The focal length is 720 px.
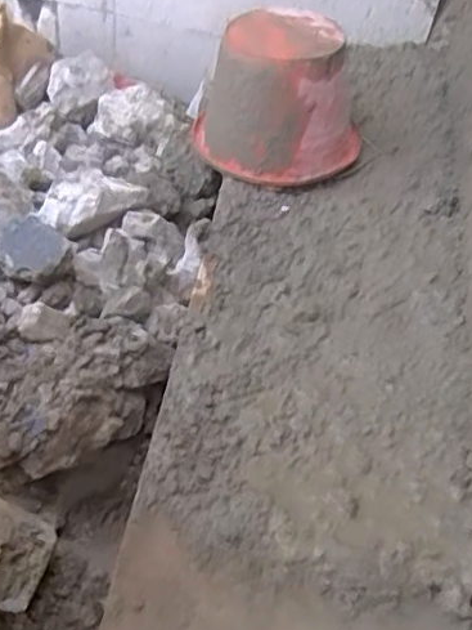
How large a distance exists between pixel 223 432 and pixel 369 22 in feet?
3.184

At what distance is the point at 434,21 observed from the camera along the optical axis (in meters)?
1.364

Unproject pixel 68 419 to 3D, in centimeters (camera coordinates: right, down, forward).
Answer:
(-15.5, 9.6, 65.8)

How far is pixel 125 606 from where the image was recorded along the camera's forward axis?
1.968ft

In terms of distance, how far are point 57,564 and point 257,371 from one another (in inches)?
11.27

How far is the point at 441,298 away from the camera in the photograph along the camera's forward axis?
909 mm

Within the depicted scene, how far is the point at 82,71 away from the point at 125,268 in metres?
0.579

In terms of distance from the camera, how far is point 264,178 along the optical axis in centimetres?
99.7

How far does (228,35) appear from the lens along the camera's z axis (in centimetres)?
96.0

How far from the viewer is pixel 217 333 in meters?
0.812

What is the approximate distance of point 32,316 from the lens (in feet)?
2.370

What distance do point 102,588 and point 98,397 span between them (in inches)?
7.43

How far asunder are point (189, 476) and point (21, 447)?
0.160 metres

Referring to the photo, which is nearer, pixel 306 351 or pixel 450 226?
pixel 306 351

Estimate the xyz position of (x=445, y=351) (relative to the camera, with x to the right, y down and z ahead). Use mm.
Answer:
(243, 42, 850)

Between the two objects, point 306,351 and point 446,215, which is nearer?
point 306,351

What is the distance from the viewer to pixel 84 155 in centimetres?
110.1

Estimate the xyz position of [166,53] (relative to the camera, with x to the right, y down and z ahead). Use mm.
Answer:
(-144, -536, 1485)

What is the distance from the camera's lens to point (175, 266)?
0.922 m

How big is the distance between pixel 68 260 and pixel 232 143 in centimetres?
31.3
